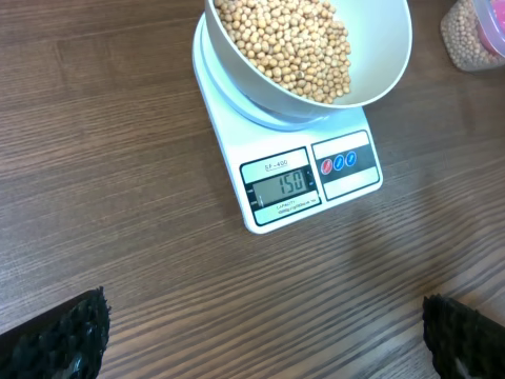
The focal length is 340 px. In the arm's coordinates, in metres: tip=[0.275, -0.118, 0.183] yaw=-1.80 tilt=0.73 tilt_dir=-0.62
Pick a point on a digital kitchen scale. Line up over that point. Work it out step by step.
Digital kitchen scale: at (302, 168)
Spot straight below the gripper: (193, 279)
Error right in the image ≈ 0.089 m
Error up in the image ≈ 0.097 m
Image right, in the arm's axes = (cos(yaw), sin(yaw)) = (cos(-1.80), sin(-1.80)) = (-0.227, -0.974)
Image up, in the arm's axes = (-sin(yaw), cos(yaw)) = (0.974, -0.227)
Move = error right × image right + error up × image up = 0.089 × (-0.227, -0.974) + 0.097 × (0.974, -0.227) = (0.074, -0.109) m
Goal = tip + move = (0.275, -0.118) + (0.074, -0.109) = (0.349, -0.227) m
Length of the move = √(0.074² + (-0.109)²) = 0.132 m
Already lined up (within 0.02 m)? 0.132 ≥ 0.02, so no
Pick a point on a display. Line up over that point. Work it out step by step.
Display: at (286, 184)
Spot straight below the gripper: (193, 279)
Error right in the image ≈ 0.075 m
Error up in the image ≈ 0.081 m
Image right, in the arm's axes = (cos(yaw), sin(yaw)) = (cos(-1.80), sin(-1.80)) = (-0.227, -0.974)
Image up, in the arm's axes = (-sin(yaw), cos(yaw)) = (0.974, -0.227)
Move = error right × image right + error up × image up = 0.075 × (-0.227, -0.974) + 0.081 × (0.974, -0.227) = (0.062, -0.091) m
Goal = tip + move = (0.275, -0.118) + (0.062, -0.091) = (0.337, -0.209) m
Length of the move = √(0.062² + (-0.091)²) = 0.110 m
Already lined up (within 0.02 m)? 0.110 ≥ 0.02, so no
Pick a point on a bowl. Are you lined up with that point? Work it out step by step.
Bowl: at (377, 20)
Spot straight below the gripper: (193, 279)
Error right in the image ≈ 0.136 m
Error up in the image ≈ 0.221 m
Image right, in the arm's axes = (cos(yaw), sin(yaw)) = (cos(-1.80), sin(-1.80)) = (-0.227, -0.974)
Image up, in the arm's axes = (-sin(yaw), cos(yaw)) = (0.974, -0.227)
Move = error right × image right + error up × image up = 0.136 × (-0.227, -0.974) + 0.221 × (0.974, -0.227) = (0.184, -0.183) m
Goal = tip + move = (0.275, -0.118) + (0.184, -0.183) = (0.459, -0.301) m
Length of the move = √(0.184² + (-0.183)²) = 0.260 m
Lined up (within 0.02 m)? 0.260 ≥ 0.02, so no
